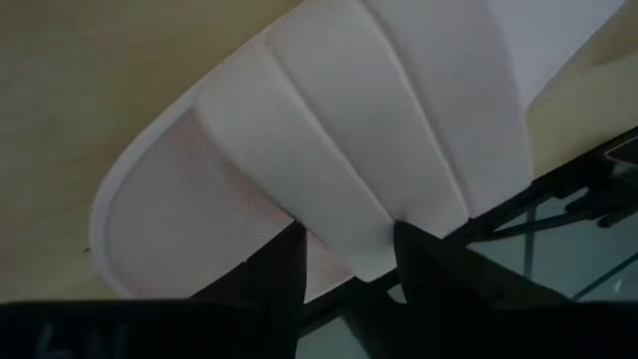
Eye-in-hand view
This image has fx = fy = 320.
closer to viewer the surface at (192, 96) vs the surface at (597, 115): The surface at (192, 96)
the surface at (410, 242) range from camera: 9 centimeters
camera depth of the surface at (423, 148): 11 centimeters
